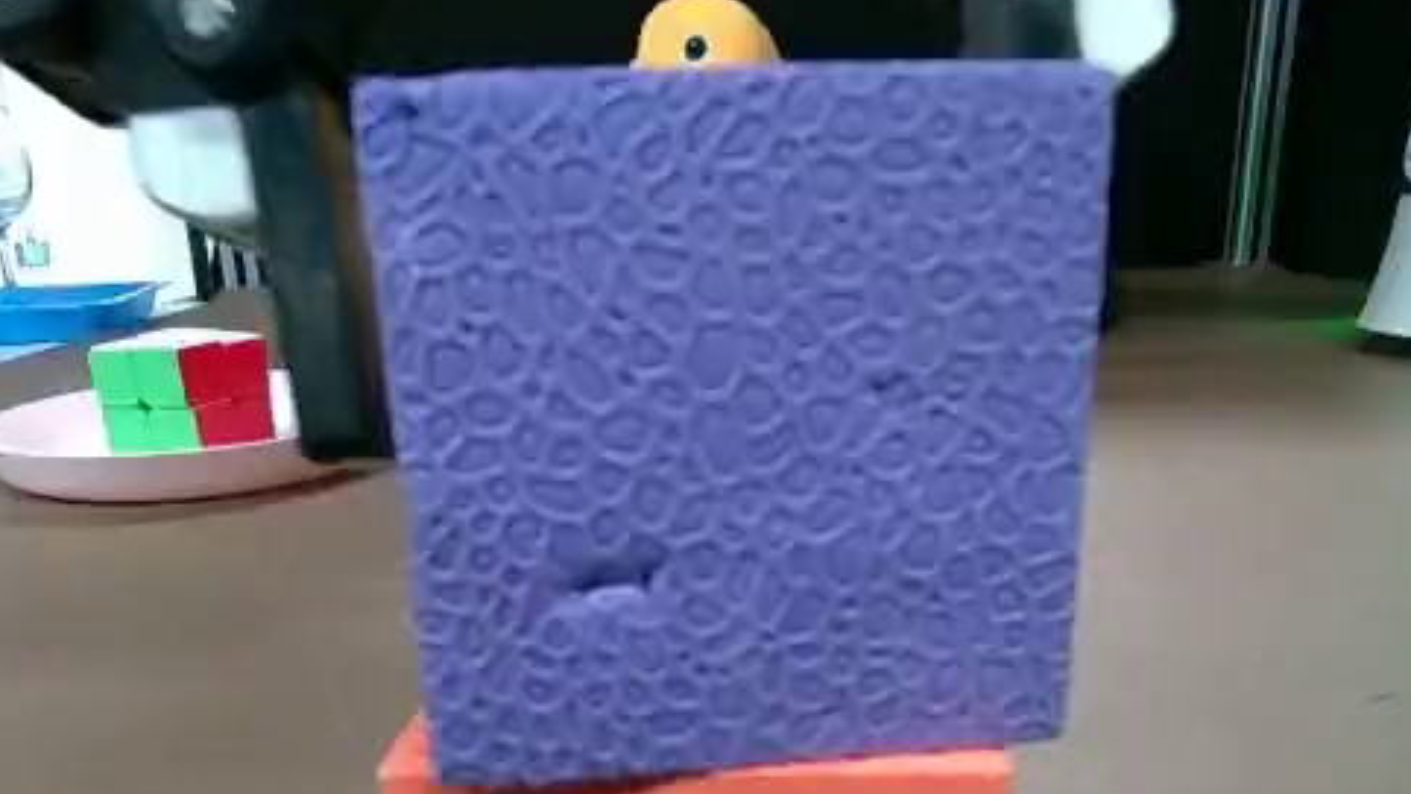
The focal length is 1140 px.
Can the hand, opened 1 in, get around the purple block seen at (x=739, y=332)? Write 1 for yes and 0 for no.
0
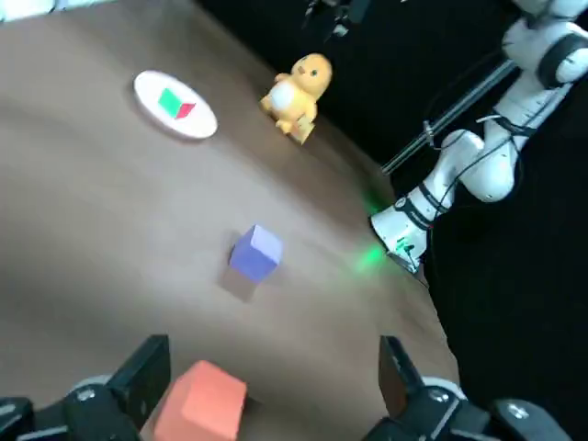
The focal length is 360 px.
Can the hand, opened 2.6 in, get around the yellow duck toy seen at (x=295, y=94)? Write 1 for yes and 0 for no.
0
